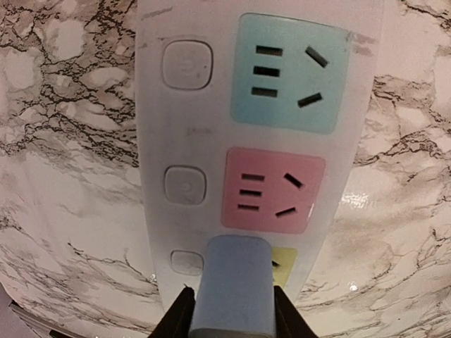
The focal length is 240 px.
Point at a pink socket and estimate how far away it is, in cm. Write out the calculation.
Location: (272, 190)
Edges: (224, 186), (316, 196)
Size in the image = sqrt((316 - 224)^2 + (196 - 186)^2) = 93 px
Real size ≈ 3.4 cm
Distance = focal length * real size / size in the image = 240 * 3.4 / 93 = 8.8 cm
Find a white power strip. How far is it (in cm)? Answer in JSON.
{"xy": [190, 134], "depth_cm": 7.6}
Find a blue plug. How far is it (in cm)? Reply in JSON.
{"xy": [237, 282], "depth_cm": 7.4}
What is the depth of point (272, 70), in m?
0.064
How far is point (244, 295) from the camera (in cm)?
7.0
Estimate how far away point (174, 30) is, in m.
0.060
